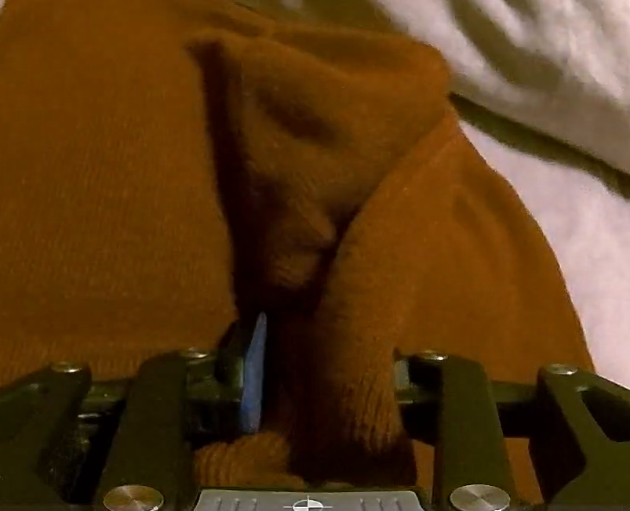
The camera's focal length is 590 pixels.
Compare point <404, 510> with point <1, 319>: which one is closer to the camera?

Closer: point <404, 510>

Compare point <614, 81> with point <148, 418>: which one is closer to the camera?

Closer: point <148, 418>

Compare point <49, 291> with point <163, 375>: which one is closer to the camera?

Closer: point <163, 375>

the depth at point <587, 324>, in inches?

Estimated at 14.1 inches.

